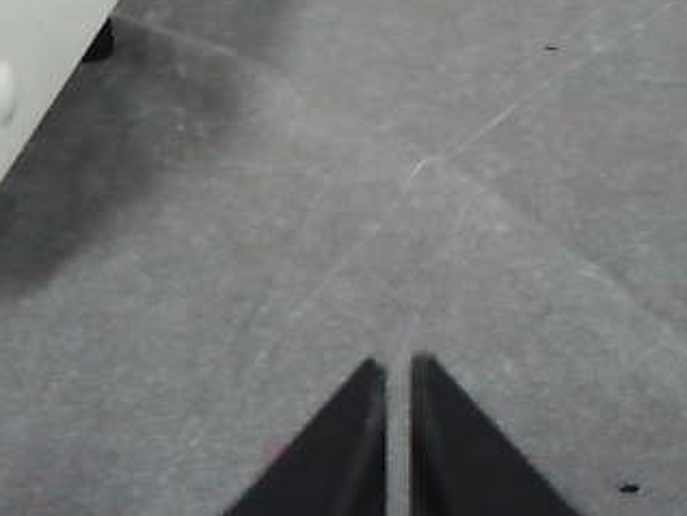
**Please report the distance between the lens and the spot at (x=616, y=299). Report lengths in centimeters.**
That's 30.5 centimeters.

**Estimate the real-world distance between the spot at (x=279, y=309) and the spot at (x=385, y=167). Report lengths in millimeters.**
84 millimeters or so.

